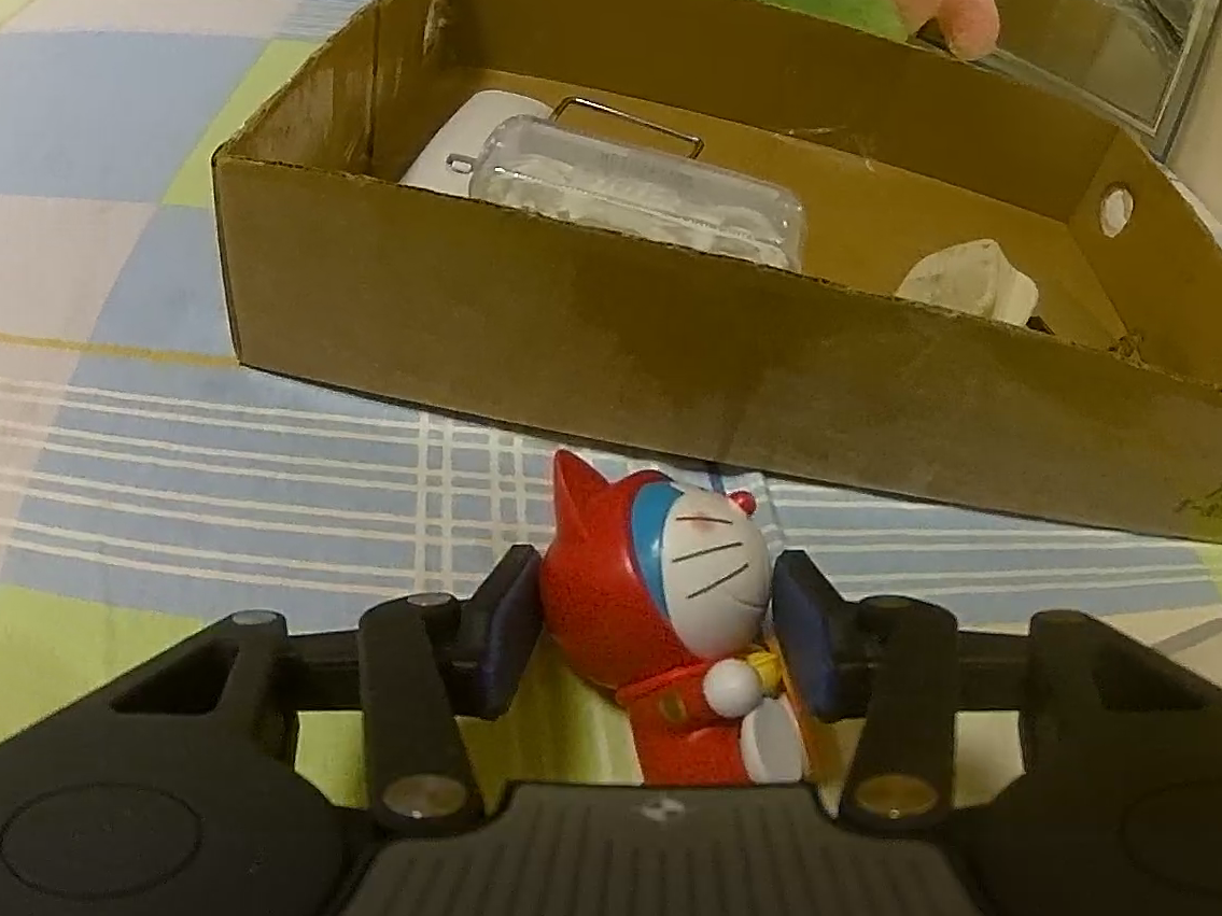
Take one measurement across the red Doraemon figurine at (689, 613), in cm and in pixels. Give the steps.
Actual size ≈ 3.8 cm
Opposite edges: (555, 638), (767, 599)
Size in the image = √((767 - 555)² + (638 - 599)²) = 216 px
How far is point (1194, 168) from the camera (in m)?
0.522
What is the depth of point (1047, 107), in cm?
34.3
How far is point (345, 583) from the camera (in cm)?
15.8
